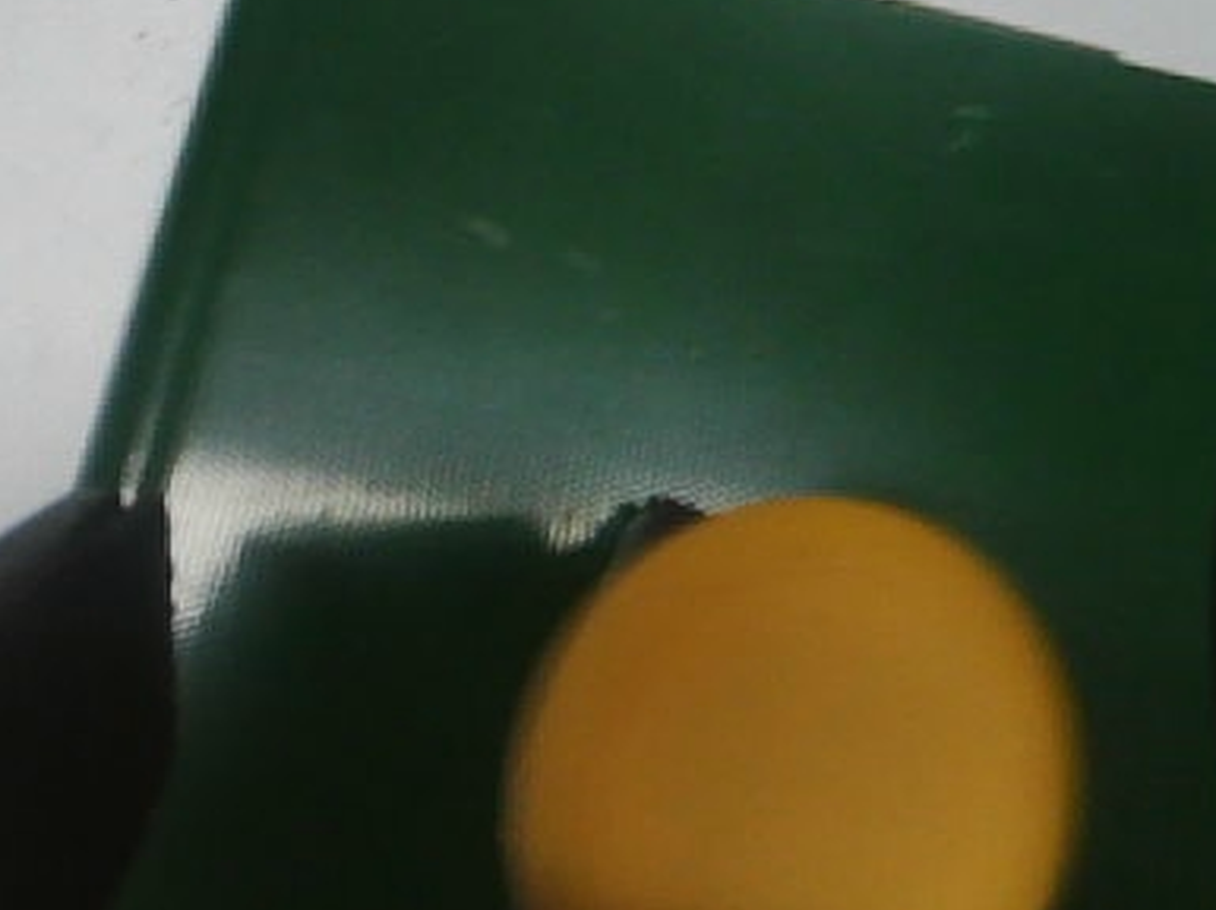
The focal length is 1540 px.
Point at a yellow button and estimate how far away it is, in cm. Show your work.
Location: (797, 775)
Opposite edges: (510, 778), (1078, 778)
Apparent span = 1078 - 510 = 568 px
True span: about 4.4 cm
Depth = focal length * true span / apparent span = 1540 * 4.4 / 568 = 11.9 cm
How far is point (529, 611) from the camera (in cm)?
17.6
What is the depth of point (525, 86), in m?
0.188
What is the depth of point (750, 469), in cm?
18.3
